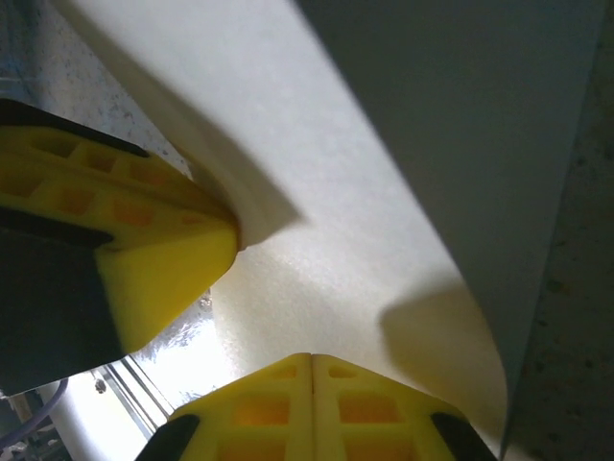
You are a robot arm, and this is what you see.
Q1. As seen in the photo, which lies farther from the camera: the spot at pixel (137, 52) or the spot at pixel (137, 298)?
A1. The farther one is the spot at pixel (137, 52).

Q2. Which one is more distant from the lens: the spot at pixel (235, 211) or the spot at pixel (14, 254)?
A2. The spot at pixel (235, 211), by depth.

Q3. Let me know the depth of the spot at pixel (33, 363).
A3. It's 8.7 centimeters away.

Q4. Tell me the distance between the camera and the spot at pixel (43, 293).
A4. It's roughly 7.7 centimeters from the lens.

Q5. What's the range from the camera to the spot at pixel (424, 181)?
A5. Maybe 6.8 centimeters.

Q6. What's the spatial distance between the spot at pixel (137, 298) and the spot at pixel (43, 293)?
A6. My estimate is 1.8 centimeters.

